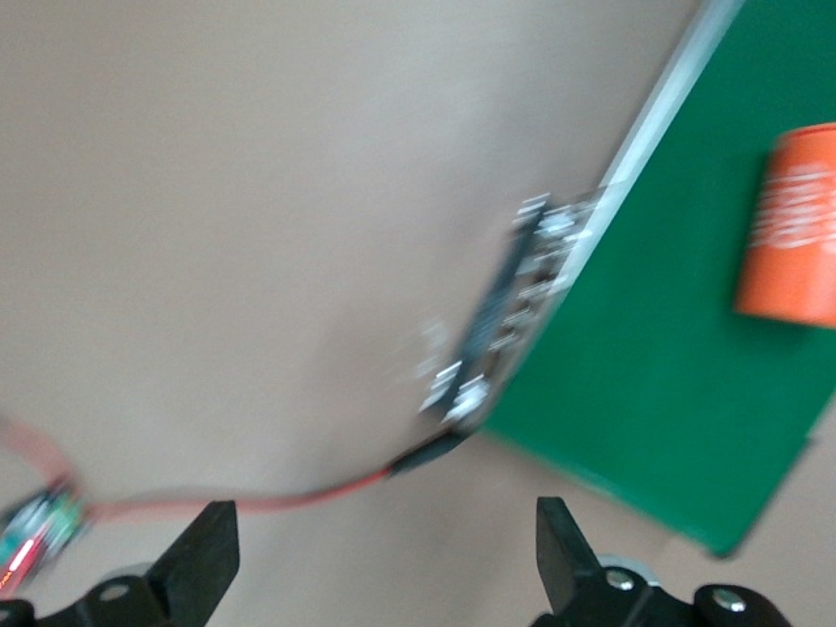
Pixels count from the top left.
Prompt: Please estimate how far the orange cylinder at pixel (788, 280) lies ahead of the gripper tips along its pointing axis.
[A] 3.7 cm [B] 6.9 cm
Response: [B] 6.9 cm

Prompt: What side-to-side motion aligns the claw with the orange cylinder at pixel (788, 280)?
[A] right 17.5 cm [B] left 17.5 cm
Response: [A] right 17.5 cm

